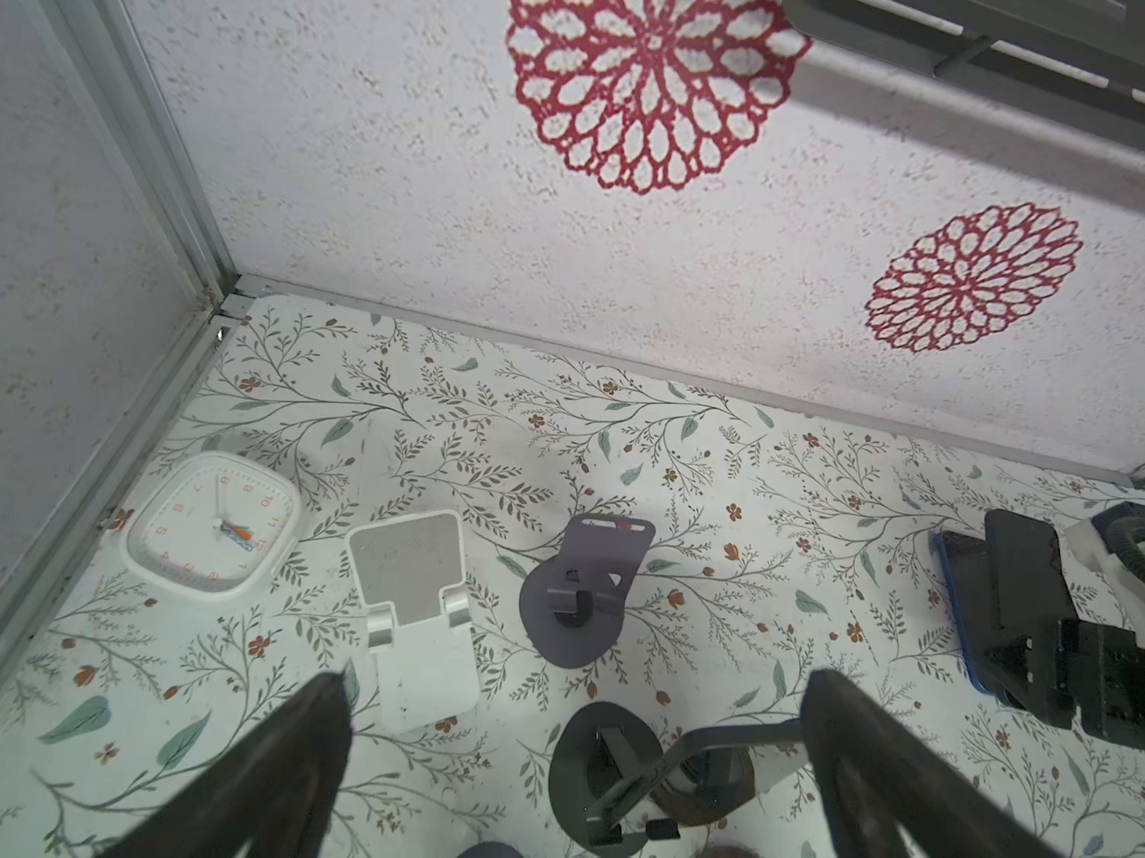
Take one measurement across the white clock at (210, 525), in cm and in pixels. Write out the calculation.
Actual size: about 9.7 cm
Edge pixels: (161, 485), (270, 575)
Apparent size = sqrt((270 - 161)^2 + (575 - 485)^2) = 141 px
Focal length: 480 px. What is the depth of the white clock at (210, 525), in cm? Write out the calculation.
Depth = focal length * actual size / apparent size = 480 * 9.7 / 141 = 33.0 cm
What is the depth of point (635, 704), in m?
0.36
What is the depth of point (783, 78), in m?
0.34
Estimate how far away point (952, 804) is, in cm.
6.0
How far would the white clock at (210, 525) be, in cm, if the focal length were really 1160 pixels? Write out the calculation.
Depth = focal length * actual size / apparent size = 1160 * 9.7 / 141 = 79.8 cm
